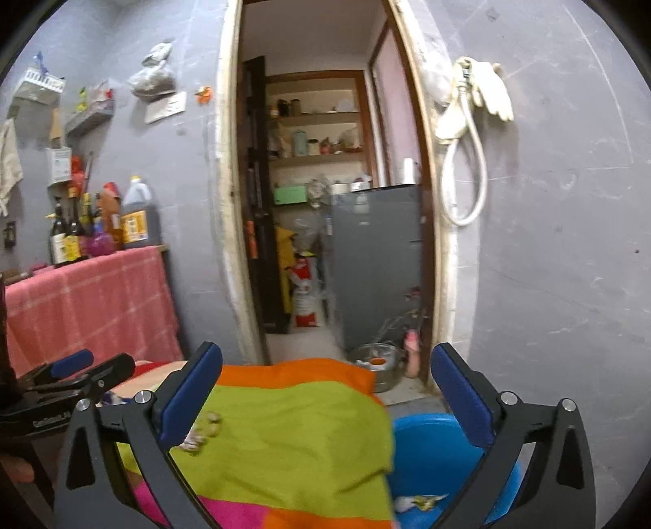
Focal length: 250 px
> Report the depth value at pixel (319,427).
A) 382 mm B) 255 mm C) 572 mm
B)
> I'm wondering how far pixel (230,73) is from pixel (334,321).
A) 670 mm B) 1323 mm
B)
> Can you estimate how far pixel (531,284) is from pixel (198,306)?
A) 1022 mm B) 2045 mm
A)
